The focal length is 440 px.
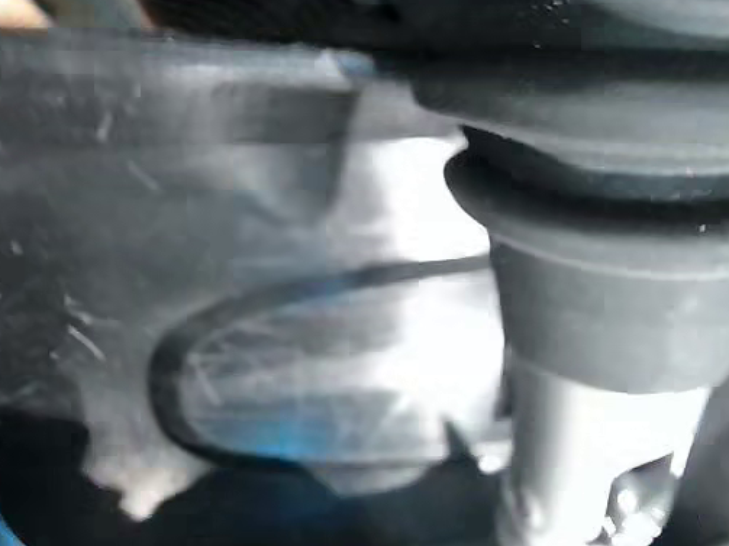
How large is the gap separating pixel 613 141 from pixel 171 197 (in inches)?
3.61

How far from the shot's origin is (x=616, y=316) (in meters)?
0.07

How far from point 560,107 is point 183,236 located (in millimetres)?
91

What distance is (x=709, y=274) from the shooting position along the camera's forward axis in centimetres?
6.4

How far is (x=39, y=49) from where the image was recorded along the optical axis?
0.203 ft

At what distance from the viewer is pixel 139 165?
8.5cm

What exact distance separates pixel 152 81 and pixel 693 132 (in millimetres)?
80

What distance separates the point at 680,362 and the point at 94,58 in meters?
0.11

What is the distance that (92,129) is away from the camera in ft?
0.24

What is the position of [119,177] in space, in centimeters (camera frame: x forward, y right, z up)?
(8.6, -5.0, 1.9)

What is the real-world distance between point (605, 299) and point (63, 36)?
0.09 m

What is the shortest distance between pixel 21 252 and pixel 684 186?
0.448 feet

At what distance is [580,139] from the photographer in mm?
61

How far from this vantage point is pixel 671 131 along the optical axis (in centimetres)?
5.9

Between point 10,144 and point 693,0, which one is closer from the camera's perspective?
point 693,0

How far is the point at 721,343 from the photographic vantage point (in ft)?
0.27

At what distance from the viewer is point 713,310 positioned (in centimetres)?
7.9

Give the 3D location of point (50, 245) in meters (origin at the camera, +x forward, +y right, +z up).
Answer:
(0.106, -0.079, 0.007)

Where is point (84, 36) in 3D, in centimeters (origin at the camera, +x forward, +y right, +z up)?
(6.3, -4.1, 3.5)
